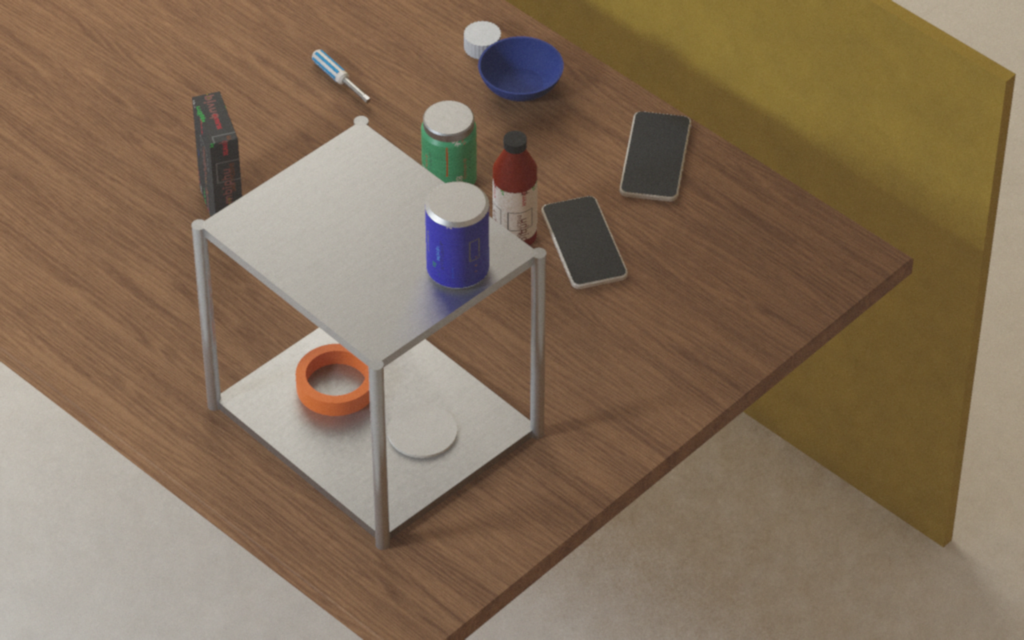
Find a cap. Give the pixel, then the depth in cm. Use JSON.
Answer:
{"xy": [480, 38], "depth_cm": 500.9}

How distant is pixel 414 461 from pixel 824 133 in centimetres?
85.6

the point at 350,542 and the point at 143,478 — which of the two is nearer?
the point at 350,542

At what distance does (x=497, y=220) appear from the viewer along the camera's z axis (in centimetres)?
474.1

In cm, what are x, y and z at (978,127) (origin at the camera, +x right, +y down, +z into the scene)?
(60.7, -25.0, 475.2)

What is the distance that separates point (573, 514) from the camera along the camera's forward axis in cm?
445.3

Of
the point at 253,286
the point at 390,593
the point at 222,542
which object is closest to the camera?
the point at 390,593

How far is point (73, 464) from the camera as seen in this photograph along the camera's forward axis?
544.4 cm

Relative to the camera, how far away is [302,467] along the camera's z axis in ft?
14.72

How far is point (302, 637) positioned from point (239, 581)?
5.53 inches

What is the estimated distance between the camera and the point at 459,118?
4.77 metres

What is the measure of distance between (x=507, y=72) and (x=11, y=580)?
3.467ft

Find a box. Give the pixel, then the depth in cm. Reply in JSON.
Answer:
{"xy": [216, 153], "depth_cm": 467.7}

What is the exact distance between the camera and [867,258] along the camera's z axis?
4.75m

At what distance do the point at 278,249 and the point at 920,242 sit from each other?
106.2 cm

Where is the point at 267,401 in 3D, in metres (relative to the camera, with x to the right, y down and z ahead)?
(-0.305, 0.101, 4.562)

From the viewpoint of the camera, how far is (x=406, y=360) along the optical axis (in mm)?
4610

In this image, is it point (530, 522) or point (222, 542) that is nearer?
point (530, 522)

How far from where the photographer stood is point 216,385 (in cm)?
453.8
